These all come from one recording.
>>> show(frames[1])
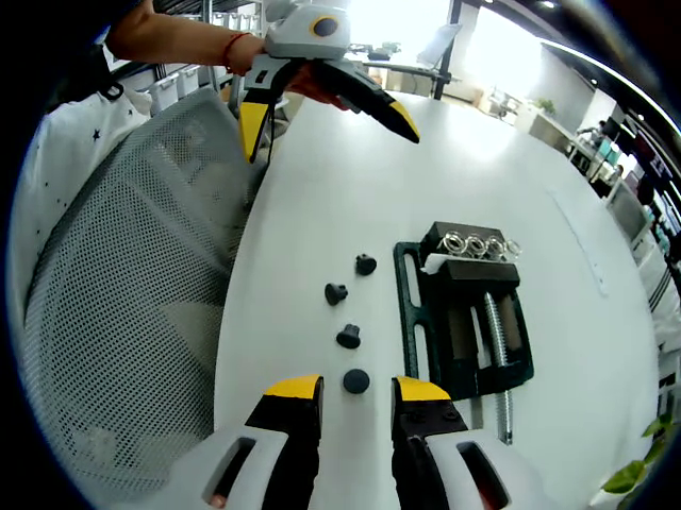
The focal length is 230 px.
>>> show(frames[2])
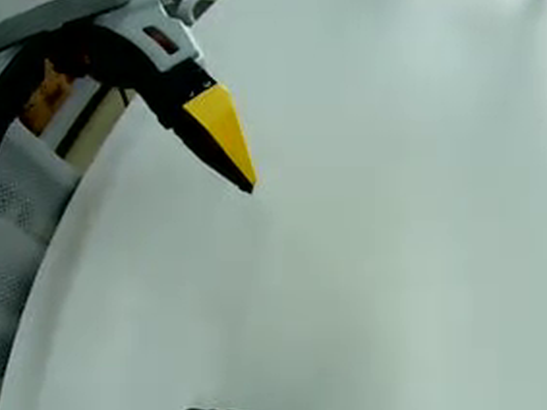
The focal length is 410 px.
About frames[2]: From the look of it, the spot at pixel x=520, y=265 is 0.214 m from the camera.
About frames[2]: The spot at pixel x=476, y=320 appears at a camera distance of 0.198 m.
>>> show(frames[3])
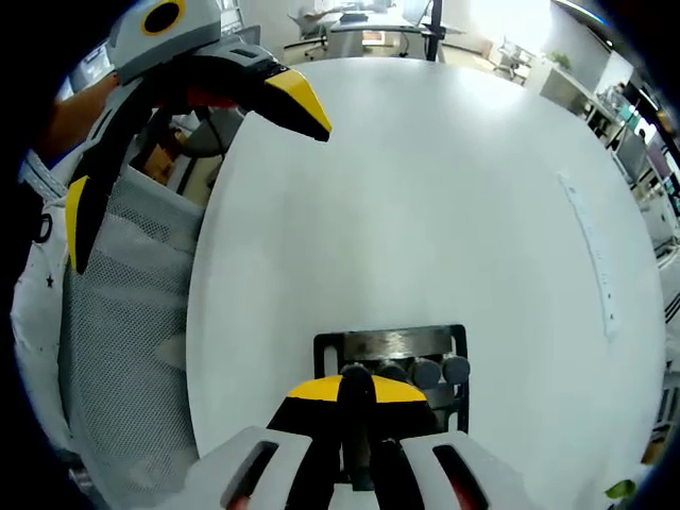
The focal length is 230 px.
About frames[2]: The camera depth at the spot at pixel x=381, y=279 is 0.223 m.
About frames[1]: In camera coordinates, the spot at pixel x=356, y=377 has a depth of 0.146 m.
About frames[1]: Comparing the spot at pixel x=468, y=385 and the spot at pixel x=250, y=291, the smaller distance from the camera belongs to the spot at pixel x=468, y=385.
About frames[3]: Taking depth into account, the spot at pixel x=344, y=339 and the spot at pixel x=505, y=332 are 0.164 m apart.
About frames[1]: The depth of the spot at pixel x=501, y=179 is 0.326 m.
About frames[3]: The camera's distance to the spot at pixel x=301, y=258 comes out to 0.219 m.
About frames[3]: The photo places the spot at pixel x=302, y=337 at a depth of 0.195 m.
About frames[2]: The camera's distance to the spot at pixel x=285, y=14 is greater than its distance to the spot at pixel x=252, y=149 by 0.140 m.
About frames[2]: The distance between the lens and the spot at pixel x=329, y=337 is 0.207 m.
